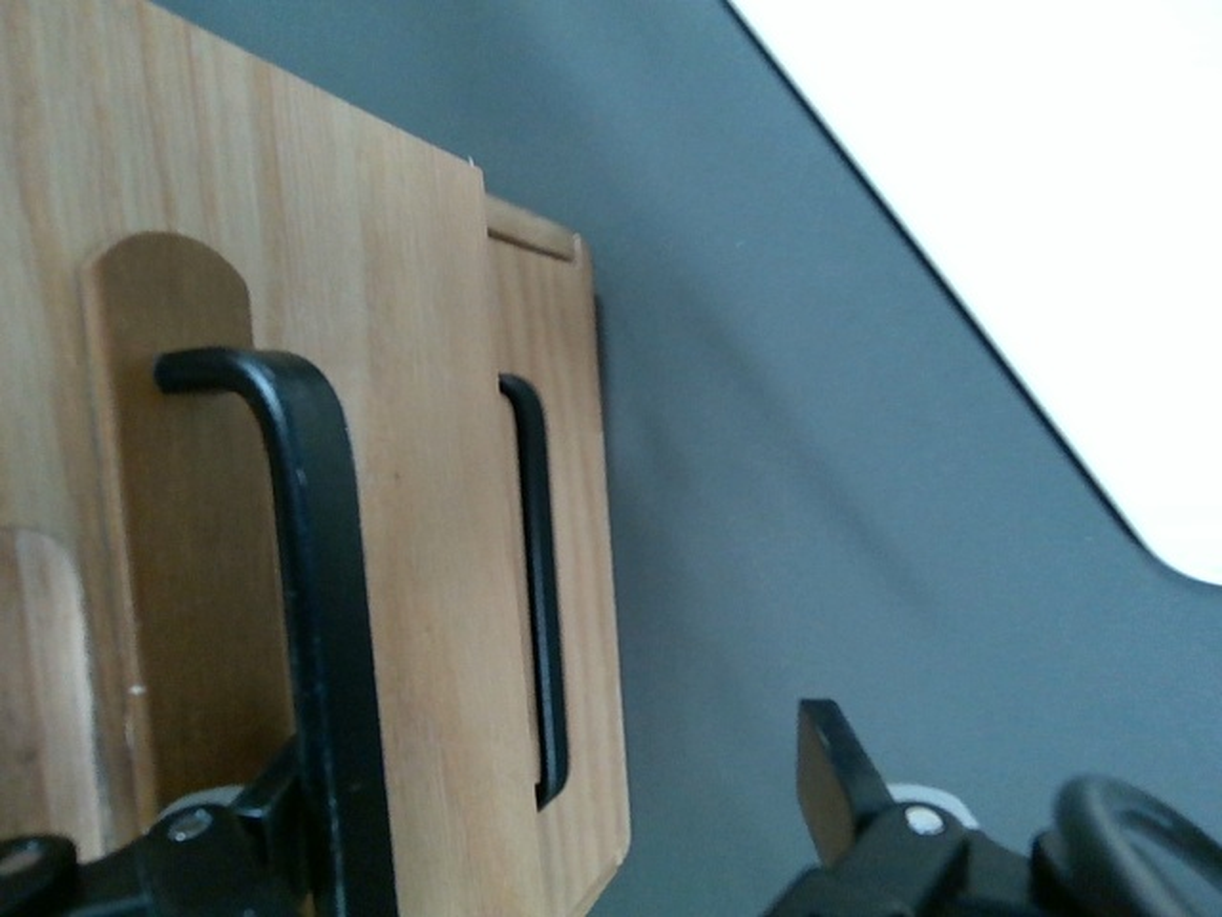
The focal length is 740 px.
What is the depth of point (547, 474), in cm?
28.1
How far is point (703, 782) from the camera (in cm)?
39.0
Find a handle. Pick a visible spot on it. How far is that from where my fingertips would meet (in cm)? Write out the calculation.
Where the fingertips would meet: pixel (573, 712), depth ≈ 15.5 cm
Handle: pixel (527, 409), depth ≈ 27.2 cm
Ahead = object depth − fingertip depth = 27.2 − 15.5 = 11.7 cm
Right of the fingertips ≈ -2.4 cm
Down from the fingertips ≈ -7.2 cm
Distance = √(ahead² + right² + down²) = √(11.7² + (-2.4)² + (-7.2)²) = 13.9 cm
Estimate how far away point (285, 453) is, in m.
0.118
